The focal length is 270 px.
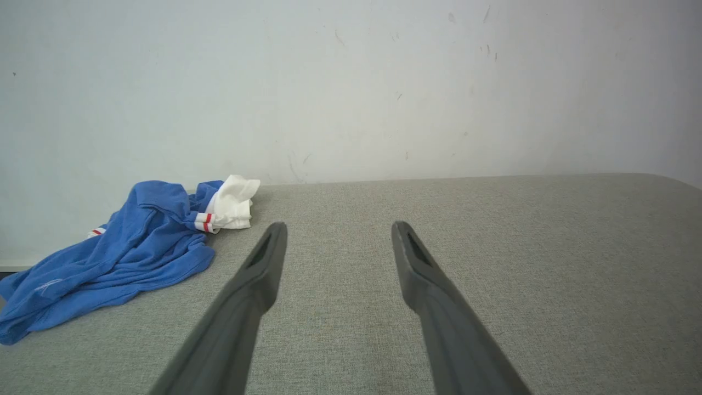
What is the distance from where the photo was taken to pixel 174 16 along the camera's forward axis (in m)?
0.447

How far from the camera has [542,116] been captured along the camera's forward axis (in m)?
0.561

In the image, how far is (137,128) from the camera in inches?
21.95

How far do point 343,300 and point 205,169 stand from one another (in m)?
0.517

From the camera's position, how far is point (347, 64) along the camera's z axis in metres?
0.500

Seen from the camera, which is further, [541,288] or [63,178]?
[63,178]

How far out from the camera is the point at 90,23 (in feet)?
1.455

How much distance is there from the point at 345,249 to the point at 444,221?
143mm

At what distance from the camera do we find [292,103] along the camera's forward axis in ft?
1.767

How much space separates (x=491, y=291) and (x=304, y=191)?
0.323 meters

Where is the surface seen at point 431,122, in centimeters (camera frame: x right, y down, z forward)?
(17.0, -18.6, 56.5)

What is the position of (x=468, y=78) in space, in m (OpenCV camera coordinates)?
(0.229, -0.258, 0.517)

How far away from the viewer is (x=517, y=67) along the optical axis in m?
0.506

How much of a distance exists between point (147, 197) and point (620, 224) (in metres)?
0.594

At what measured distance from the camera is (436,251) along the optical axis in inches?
12.21

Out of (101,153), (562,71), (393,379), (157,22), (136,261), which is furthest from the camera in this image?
(101,153)

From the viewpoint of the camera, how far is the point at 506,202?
15.80 inches

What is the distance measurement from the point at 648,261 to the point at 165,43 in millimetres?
789

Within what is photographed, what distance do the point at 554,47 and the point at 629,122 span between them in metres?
0.277

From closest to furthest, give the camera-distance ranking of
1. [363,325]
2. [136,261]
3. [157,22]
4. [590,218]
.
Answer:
[363,325], [136,261], [590,218], [157,22]

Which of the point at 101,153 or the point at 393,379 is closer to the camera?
the point at 393,379

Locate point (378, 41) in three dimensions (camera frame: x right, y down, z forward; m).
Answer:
(0.050, -0.304, 0.479)

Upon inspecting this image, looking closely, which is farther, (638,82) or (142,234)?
(638,82)
